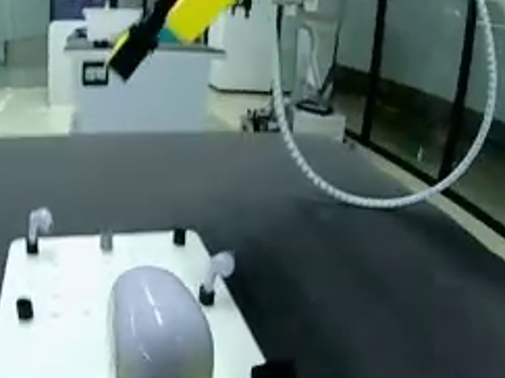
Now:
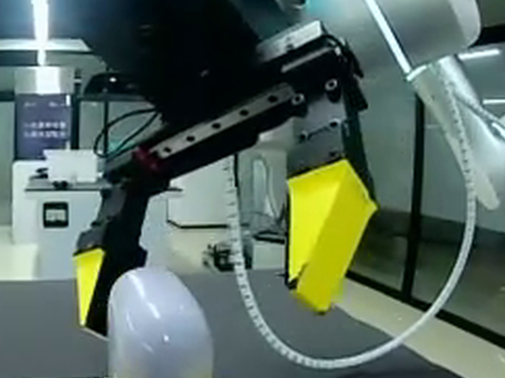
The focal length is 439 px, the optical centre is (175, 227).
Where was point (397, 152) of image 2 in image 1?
[446, 41]
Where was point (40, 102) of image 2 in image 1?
out of view
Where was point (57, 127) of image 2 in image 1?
out of view
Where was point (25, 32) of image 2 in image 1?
out of view
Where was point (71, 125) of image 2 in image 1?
out of view
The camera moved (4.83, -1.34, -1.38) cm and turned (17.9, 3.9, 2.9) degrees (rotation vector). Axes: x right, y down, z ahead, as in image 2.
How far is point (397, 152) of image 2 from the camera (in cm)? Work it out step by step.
Same point in image 1: (446, 41)
Lens distortion: too large to triangulate
Depth ≈ 269.6 cm
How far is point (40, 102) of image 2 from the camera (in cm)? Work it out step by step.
Same point in image 1: out of view, so can't triangulate
Depth ≈ 382.0 cm
